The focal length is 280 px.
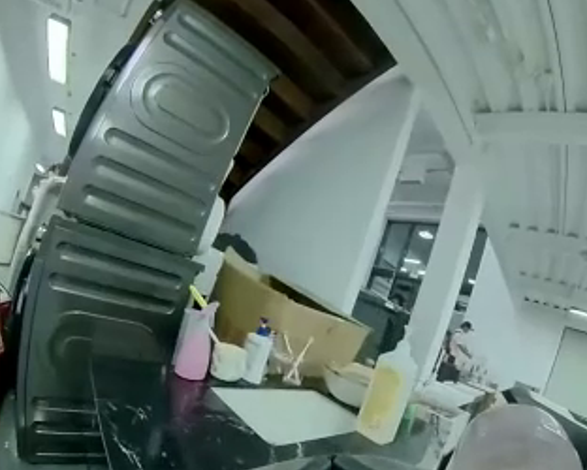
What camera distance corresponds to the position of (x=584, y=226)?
7.724ft

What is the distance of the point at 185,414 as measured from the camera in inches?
18.39

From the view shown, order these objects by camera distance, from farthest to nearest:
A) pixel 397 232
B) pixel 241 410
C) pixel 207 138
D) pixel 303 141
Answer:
pixel 397 232, pixel 303 141, pixel 207 138, pixel 241 410

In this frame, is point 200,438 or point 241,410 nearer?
point 200,438

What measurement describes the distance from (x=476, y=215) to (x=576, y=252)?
1.968 metres

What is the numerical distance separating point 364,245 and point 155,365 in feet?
4.022

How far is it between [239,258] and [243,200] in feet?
4.837

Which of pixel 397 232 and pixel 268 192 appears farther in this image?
pixel 397 232

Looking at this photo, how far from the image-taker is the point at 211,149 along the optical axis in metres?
1.055

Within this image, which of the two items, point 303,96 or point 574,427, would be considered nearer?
point 574,427

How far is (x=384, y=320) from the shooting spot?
1960mm

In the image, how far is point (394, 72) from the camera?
1.944m

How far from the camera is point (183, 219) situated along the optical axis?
999 millimetres

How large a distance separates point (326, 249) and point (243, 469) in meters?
1.462

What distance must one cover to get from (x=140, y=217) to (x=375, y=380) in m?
0.871

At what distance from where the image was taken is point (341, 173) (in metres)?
1.939

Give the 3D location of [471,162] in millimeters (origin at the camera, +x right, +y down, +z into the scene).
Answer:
(1451, -685, 2202)

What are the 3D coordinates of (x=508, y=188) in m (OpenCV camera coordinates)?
(2.210, -0.619, 2.607)

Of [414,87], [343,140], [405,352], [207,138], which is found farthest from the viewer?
[343,140]

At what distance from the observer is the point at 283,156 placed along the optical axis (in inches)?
101.09

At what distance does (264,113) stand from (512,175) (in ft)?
7.626

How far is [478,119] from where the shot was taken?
1989mm

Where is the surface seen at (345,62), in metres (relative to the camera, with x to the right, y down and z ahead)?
(0.318, -1.184, 1.900)
